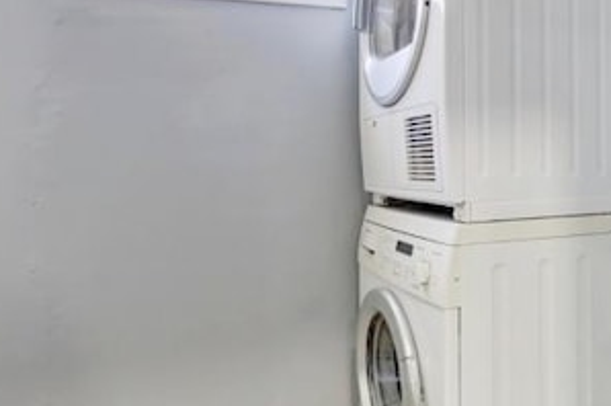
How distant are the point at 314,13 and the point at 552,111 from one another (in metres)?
0.85

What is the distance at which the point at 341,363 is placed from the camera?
1.71m

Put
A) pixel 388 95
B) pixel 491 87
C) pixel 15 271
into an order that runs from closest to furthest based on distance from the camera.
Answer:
pixel 491 87 → pixel 388 95 → pixel 15 271

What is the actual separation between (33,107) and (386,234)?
94 cm

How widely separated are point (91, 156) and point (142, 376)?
1.96 ft

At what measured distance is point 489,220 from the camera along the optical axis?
3.53ft

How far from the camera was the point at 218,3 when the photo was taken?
5.34ft

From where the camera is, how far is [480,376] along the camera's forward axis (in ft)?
3.51

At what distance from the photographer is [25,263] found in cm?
155

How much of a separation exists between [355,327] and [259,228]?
0.42 m

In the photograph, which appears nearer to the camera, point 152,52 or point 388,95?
point 388,95

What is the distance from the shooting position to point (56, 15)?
1552 mm

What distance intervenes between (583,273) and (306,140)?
895mm

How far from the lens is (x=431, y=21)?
110 centimetres

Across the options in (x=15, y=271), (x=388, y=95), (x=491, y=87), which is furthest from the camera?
(x=15, y=271)

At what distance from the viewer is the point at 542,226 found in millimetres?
1104

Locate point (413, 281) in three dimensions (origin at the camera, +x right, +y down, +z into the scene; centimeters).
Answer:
(25, 17, 119)

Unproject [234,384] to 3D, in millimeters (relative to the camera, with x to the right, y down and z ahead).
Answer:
(-176, 516, 1655)

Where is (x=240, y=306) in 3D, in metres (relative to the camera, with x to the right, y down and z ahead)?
(-0.16, 0.29, 1.65)

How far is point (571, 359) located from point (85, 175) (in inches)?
50.9

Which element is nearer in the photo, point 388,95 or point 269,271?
point 388,95

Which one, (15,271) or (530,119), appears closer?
(530,119)

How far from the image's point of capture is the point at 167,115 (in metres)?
1.61
